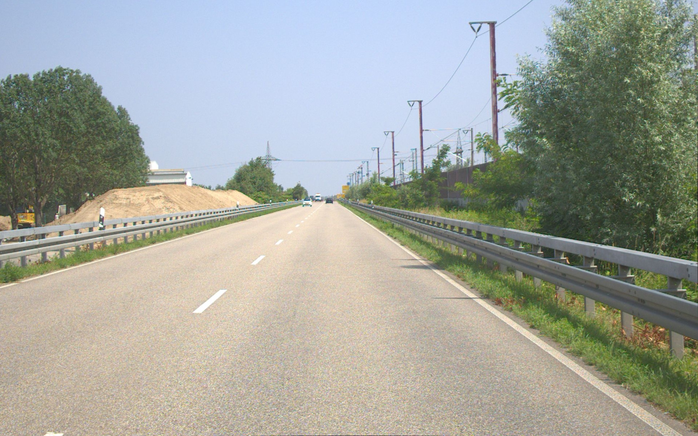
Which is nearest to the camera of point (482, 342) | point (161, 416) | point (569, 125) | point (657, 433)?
point (657, 433)

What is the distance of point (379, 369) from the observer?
10.8 metres

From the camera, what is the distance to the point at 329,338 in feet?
43.4

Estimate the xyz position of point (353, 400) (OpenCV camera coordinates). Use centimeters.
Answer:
(5, 138, 924)

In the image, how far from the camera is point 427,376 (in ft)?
34.2

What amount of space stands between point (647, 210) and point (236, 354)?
45.7 feet

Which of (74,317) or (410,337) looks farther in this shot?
(74,317)

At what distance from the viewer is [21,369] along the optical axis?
10.8 metres

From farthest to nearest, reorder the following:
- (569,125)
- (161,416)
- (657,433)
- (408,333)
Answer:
(569,125) > (408,333) > (161,416) > (657,433)

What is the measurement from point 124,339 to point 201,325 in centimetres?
163

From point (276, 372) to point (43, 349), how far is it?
2.84 m

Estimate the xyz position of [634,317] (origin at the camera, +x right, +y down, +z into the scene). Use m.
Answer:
(3.18, 1.13, 13.77)

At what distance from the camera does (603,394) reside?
9.50 meters

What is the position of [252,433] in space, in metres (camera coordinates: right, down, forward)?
(-0.60, 1.38, 7.87)

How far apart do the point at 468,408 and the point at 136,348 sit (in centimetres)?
436

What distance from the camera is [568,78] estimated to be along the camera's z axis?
81.9 feet

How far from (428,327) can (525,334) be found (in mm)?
1217

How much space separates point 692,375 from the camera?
1037cm

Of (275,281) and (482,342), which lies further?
(275,281)

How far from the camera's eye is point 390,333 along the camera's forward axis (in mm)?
13666

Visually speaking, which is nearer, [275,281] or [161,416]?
[161,416]

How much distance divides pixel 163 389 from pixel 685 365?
15.3 ft

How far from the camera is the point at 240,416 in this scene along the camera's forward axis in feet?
28.2
